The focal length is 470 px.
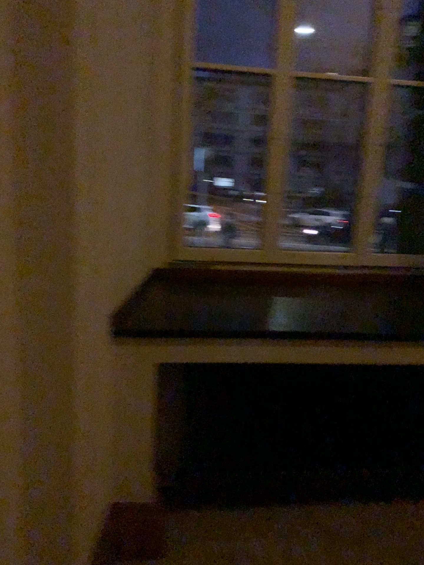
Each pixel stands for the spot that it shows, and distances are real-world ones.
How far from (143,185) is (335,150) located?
3.68 ft

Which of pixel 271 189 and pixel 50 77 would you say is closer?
pixel 50 77

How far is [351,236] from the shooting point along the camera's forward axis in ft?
9.13

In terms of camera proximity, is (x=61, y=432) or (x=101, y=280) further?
(x=101, y=280)

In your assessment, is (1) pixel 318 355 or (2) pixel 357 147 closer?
(1) pixel 318 355

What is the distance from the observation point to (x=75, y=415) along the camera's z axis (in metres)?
1.44

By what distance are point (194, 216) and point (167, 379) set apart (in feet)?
3.35

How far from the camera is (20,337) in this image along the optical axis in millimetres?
1168

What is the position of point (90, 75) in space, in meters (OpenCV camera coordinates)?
(-0.34, -0.58, 1.34)

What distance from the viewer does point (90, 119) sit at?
4.30 ft

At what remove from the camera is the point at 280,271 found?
8.96 ft

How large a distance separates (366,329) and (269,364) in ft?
1.36

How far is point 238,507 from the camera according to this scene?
2.10 meters

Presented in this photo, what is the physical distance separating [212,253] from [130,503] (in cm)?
136

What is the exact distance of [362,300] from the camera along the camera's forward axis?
2.15 metres

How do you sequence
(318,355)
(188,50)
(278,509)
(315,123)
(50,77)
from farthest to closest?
(315,123) > (188,50) > (278,509) > (318,355) > (50,77)

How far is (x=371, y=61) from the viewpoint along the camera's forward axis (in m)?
2.59

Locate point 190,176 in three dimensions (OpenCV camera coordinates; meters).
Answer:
(-0.12, -0.55, 2.60)

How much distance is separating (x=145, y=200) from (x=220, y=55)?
0.87 m

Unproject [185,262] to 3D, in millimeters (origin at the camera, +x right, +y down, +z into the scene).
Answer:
(-145, -77, 2654)

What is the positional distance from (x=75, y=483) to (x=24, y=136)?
1043 millimetres

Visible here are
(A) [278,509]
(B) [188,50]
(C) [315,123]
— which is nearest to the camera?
(A) [278,509]

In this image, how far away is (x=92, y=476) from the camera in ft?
5.34
